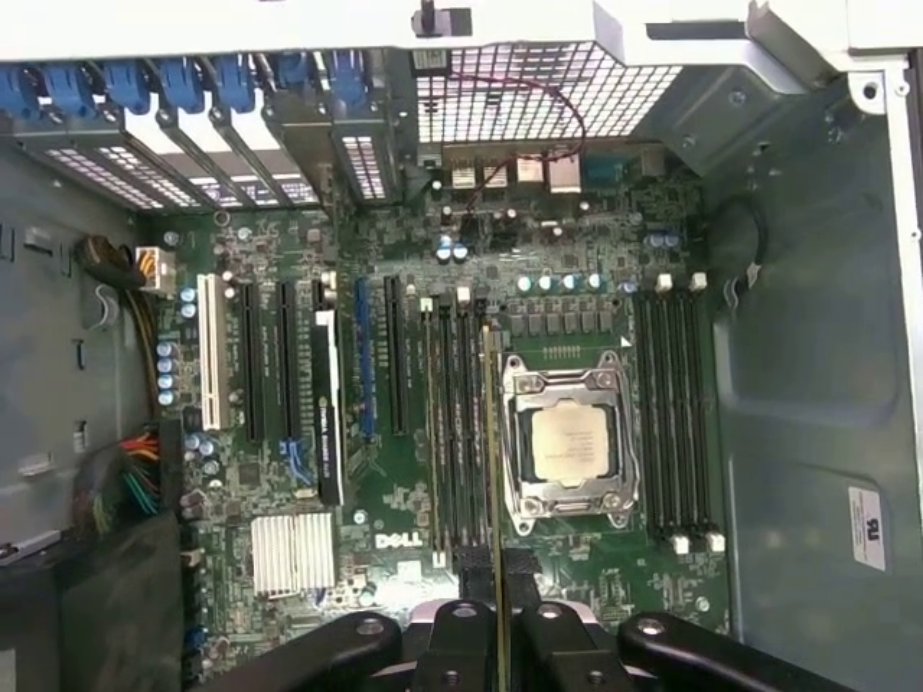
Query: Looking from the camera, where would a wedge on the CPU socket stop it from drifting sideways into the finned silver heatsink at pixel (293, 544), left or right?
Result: left
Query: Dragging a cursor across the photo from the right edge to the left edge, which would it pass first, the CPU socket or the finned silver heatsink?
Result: the CPU socket
